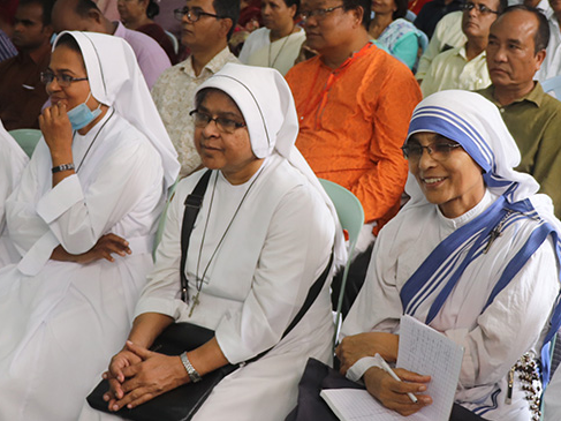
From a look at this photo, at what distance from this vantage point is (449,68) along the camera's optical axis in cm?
423

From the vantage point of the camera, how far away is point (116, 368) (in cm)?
227

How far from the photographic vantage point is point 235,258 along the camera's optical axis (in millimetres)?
2416

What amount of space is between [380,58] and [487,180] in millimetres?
1402

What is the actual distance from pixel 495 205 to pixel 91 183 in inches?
50.6

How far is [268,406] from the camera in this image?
7.47 ft

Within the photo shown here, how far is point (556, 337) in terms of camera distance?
8.75ft

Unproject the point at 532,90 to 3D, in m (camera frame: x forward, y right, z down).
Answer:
(3.06, 0.87, -0.41)

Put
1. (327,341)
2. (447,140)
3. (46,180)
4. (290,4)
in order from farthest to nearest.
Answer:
1. (290,4)
2. (46,180)
3. (327,341)
4. (447,140)

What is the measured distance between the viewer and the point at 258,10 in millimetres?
6379

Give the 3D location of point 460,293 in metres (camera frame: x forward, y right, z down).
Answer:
(2.13, 0.42, 0.19)

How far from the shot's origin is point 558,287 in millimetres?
2085

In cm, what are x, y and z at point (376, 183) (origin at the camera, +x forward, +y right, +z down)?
(327, 35, -10)

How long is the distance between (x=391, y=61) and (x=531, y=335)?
1.64m

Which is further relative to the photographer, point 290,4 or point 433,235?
point 290,4

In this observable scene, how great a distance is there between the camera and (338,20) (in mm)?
3476

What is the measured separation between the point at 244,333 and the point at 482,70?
7.28 ft

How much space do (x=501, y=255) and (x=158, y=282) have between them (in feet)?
3.17

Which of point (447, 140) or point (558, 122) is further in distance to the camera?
point (558, 122)

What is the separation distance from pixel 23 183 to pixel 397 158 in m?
1.32

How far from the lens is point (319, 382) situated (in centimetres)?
216

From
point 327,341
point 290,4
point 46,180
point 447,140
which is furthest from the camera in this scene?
point 290,4
